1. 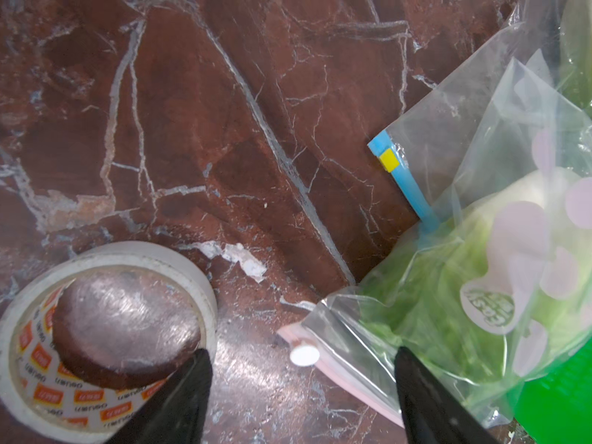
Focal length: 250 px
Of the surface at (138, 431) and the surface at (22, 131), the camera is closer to the surface at (138, 431).
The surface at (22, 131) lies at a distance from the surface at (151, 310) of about 10 cm.
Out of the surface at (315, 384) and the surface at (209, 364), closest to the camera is the surface at (209, 364).
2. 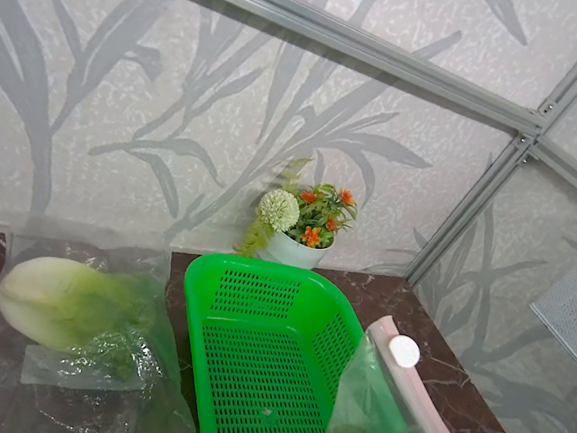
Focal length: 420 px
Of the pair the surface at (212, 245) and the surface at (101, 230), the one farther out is the surface at (212, 245).
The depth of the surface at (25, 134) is 54 cm.
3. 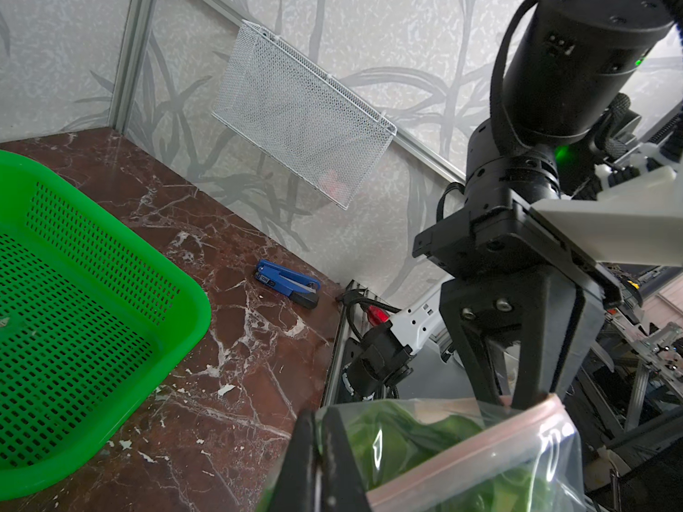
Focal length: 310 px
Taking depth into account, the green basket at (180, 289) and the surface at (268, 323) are 20 cm apart.
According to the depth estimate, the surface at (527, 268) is 16 cm from the camera.
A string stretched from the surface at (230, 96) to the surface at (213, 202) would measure 24 cm.
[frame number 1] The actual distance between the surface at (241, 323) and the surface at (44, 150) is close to 14 cm.
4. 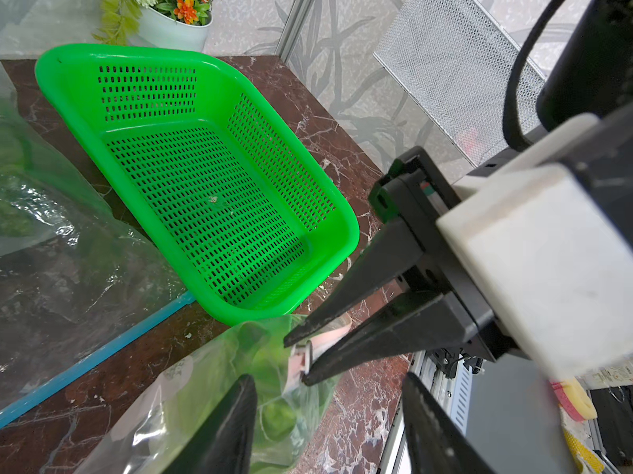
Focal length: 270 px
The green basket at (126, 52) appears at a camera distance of 35 cm.
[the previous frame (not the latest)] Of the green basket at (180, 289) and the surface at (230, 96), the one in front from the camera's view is the green basket at (180, 289).
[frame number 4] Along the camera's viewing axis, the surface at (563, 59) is 11 cm out.
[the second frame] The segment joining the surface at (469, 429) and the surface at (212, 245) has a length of 54 cm.
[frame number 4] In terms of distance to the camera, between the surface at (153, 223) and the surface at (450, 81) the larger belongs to the surface at (450, 81).
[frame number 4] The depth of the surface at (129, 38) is 38 cm.
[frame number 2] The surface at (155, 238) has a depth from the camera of 71 cm.
